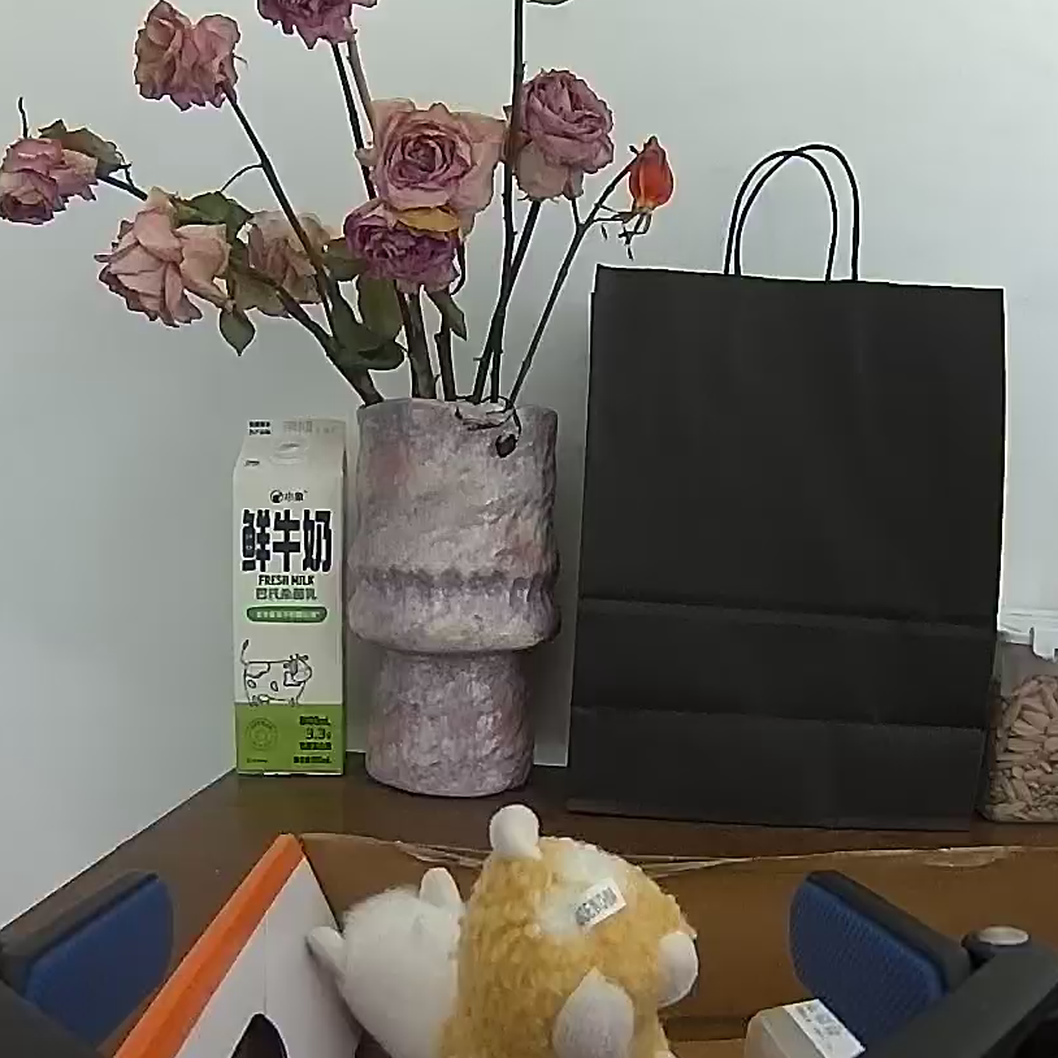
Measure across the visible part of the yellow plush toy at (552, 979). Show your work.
Physical size ≈ 5.5 cm
Edge pixels: (456, 963), (675, 1001)
Apparent size = √((675 − 456)² + (1001 − 963)²) = 222 px
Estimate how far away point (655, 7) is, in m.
0.607
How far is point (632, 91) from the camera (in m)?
0.622
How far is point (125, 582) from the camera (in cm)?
74.6
